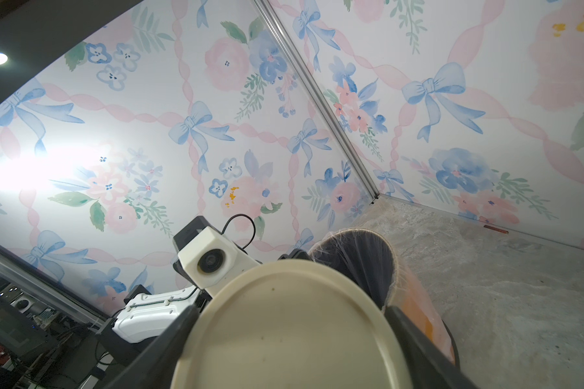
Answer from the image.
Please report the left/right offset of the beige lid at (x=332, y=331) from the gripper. Approximately 1.2 centimeters to the right.
